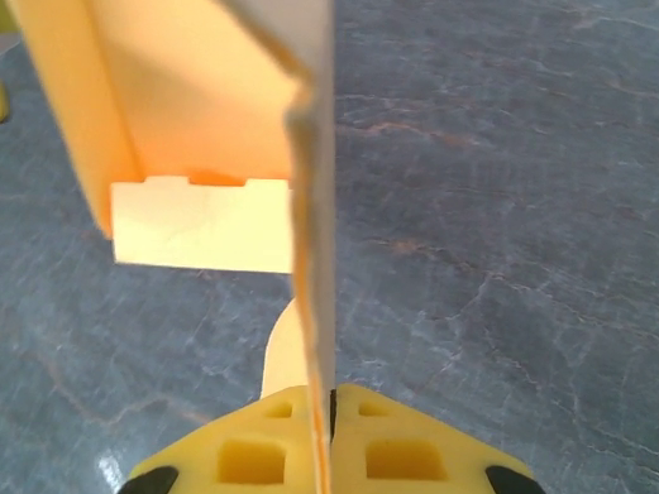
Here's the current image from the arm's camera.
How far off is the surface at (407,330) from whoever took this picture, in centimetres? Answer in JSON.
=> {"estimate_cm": 32.5}
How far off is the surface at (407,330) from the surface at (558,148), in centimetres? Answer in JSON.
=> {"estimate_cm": 17.9}
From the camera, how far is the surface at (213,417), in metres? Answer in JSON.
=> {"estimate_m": 0.326}
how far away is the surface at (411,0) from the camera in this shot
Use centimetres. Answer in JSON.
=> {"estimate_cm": 47.4}
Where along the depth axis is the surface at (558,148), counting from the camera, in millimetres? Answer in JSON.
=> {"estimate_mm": 363}
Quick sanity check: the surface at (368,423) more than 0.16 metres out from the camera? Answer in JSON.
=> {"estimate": false}
